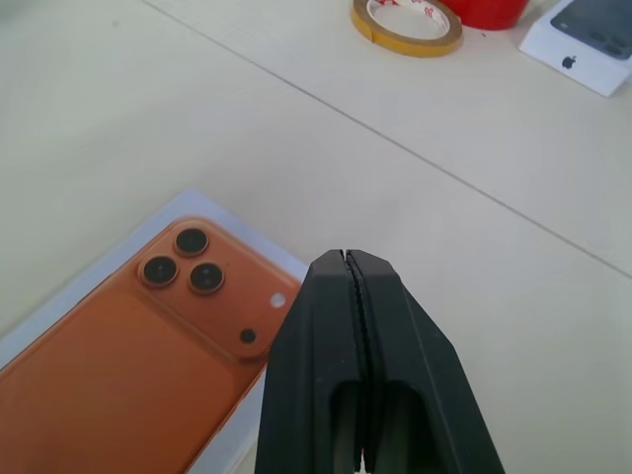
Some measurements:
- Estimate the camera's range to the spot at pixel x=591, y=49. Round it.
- Around 34 cm.
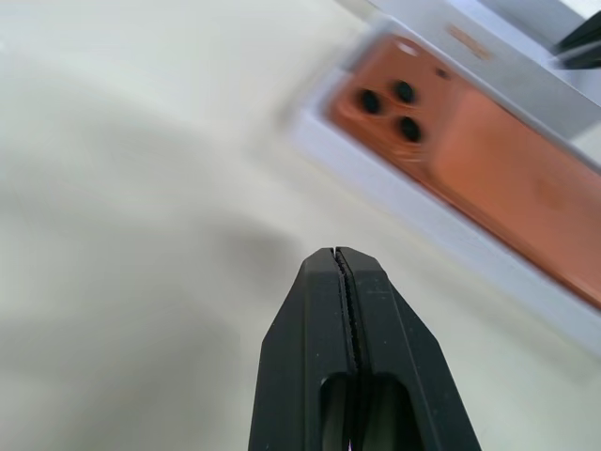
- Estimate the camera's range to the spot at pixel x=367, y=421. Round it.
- Around 6 cm.
